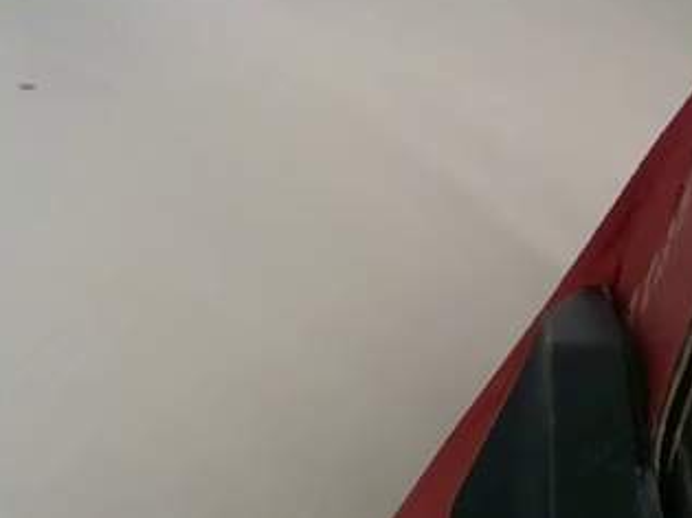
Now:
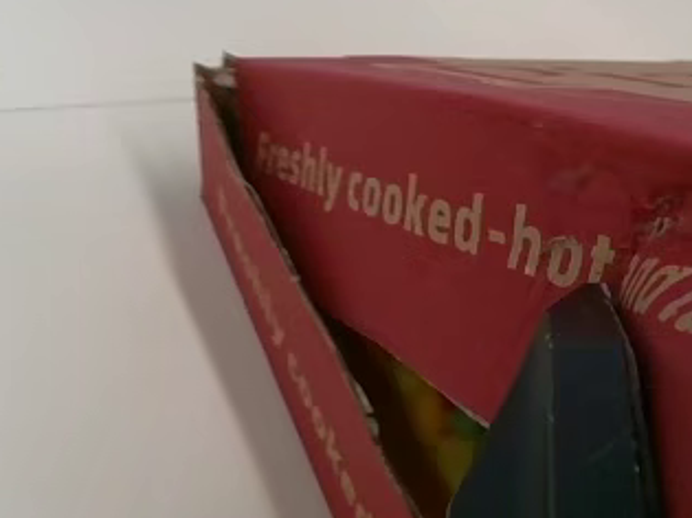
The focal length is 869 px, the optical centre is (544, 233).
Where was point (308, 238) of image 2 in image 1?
out of view
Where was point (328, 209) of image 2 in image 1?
out of view
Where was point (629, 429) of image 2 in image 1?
on the gripper
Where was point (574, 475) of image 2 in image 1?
on the gripper
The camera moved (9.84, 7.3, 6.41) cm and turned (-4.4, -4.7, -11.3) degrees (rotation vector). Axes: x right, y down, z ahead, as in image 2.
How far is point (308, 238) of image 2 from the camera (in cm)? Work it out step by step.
In image 1: out of view, so can't triangulate
Estimated depth ≈ 17.0 cm
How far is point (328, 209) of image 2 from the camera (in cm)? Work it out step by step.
In image 1: out of view, so can't triangulate
Estimated depth ≈ 16.0 cm
